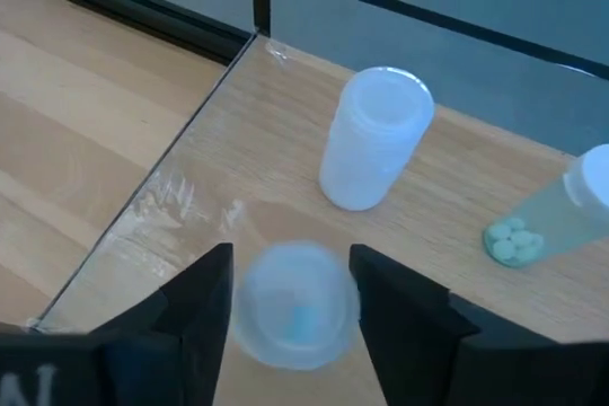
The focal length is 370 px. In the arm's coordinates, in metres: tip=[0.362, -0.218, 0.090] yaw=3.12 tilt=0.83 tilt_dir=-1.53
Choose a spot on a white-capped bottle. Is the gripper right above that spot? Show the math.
White-capped bottle: pixel (294, 305)
Spot straight below the gripper: (292, 265)
Offset right in the image ≈ -0.001 m
Offset up in the image ≈ -0.014 m
Image right, in the arm's axes = (cos(yaw), sin(yaw)) = (cos(3.12), sin(3.12)) = (-1.000, 0.022)
Image up, in the arm's axes = (-sin(yaw), cos(yaw)) = (-0.022, -1.000)
Move = offset right * image right + offset up * image up = -0.001 * (-1.000, 0.022) + (-0.014) * (-0.022, -1.000) = (0.001, 0.014) m
Target = tip + move = (0.362, -0.218) + (0.001, 0.014) = (0.363, -0.204) m
Distance to move = sqrt(0.001^2 + 0.014^2) = 0.014 m
Lined up (within 0.02 m)? 0.014 < 0.02, so yes
